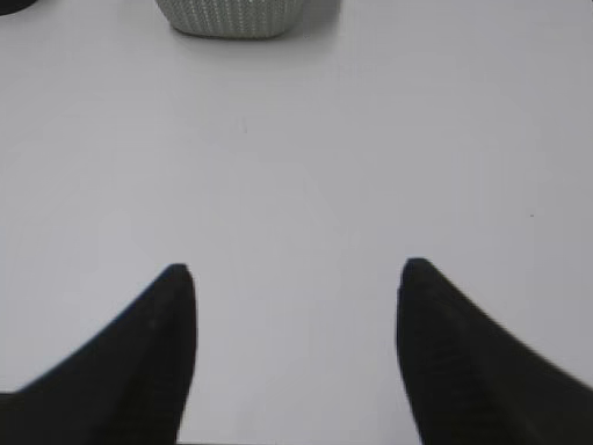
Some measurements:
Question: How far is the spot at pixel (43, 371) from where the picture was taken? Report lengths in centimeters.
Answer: 34.3 centimeters.

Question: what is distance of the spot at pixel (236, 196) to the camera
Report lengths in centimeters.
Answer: 41.1 centimeters.

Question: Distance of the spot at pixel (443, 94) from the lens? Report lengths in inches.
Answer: 18.3 inches.

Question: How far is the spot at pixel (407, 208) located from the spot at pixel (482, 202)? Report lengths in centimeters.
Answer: 5.4 centimeters.

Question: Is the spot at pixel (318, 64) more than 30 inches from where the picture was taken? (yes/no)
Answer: No.

